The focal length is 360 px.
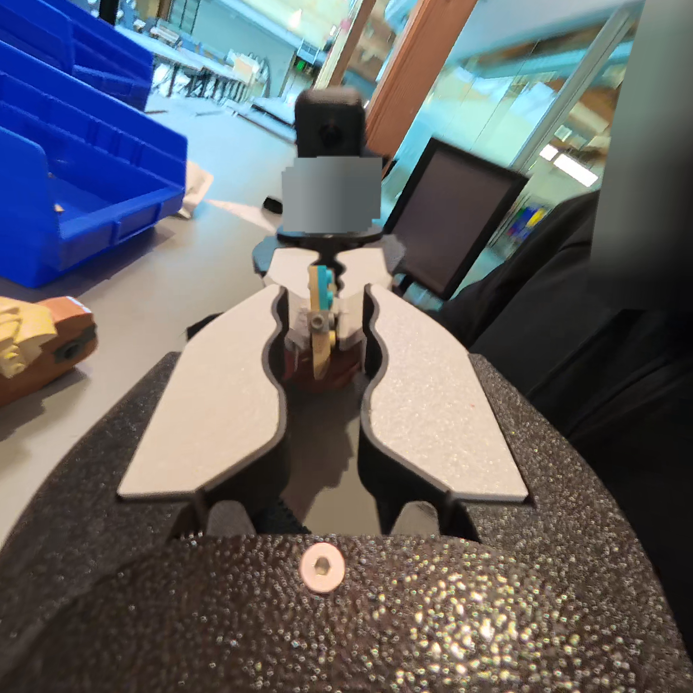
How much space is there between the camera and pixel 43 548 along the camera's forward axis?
0.054 meters

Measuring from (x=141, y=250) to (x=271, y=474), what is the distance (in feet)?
1.151

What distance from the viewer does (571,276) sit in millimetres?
312

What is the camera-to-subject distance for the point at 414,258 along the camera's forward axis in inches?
35.28

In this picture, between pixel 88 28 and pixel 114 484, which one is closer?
pixel 114 484

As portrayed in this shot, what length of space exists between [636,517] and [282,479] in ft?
0.713

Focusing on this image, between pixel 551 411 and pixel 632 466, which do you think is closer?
pixel 632 466

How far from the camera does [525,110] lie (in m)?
3.824

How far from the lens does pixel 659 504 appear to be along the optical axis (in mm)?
202

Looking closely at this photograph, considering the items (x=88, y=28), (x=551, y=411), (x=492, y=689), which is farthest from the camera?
(x=88, y=28)

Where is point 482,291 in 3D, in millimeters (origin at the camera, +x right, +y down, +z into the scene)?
(155, -66, 427)

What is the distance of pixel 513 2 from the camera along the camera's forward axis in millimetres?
3492

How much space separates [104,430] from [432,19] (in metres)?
1.784

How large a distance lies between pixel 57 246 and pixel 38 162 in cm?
5.1

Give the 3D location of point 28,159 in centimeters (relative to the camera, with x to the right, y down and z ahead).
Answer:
(-17.5, -10.4, 18.3)

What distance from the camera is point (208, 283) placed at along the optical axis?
0.356 meters

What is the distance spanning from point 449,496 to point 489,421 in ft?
0.066

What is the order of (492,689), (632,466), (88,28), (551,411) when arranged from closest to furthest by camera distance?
1. (492,689)
2. (632,466)
3. (551,411)
4. (88,28)

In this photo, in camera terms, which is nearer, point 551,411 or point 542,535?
point 542,535

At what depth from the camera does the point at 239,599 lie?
0.158ft

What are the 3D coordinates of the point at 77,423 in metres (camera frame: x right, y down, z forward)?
(-0.143, 0.040, 0.188)

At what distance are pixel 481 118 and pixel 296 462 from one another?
199.48 inches

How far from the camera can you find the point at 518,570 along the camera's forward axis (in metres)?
0.054
